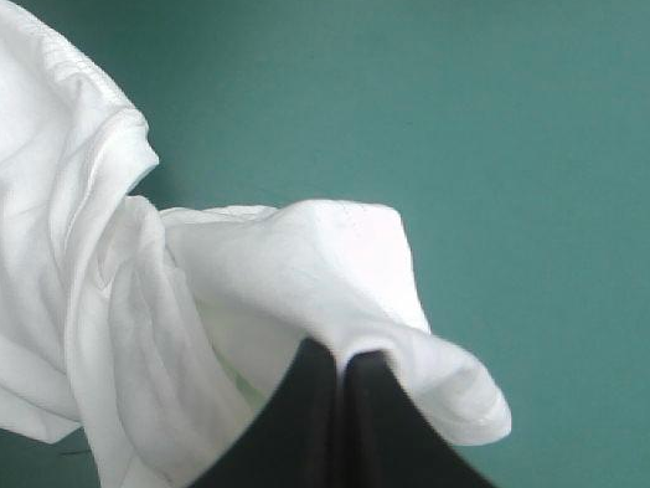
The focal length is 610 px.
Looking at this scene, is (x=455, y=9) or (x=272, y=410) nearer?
(x=272, y=410)

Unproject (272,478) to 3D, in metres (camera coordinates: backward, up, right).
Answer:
(-0.073, -0.027, -0.006)

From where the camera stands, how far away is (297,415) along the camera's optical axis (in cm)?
8.9

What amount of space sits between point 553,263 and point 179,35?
0.26m

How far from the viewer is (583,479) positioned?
0.36 metres

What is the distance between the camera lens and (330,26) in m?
0.36

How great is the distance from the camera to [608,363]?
36.7cm

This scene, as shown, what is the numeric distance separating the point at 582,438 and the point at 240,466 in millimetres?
338

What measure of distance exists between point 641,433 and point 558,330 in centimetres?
7.7

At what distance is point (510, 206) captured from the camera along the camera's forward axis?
0.37 m

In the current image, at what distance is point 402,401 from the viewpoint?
0.308 ft

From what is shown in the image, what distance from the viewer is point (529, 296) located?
0.36m

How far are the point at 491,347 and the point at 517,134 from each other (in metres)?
0.13

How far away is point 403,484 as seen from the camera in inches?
2.86

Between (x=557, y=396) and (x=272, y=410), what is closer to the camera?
(x=272, y=410)

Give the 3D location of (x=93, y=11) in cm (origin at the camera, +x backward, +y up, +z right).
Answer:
(-34.2, 13.0, -12.9)

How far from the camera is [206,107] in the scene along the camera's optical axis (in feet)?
1.14

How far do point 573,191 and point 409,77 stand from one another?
122 mm

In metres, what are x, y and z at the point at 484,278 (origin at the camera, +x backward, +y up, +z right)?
(-0.362, -0.020, 0.094)

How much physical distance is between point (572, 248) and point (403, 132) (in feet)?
0.41
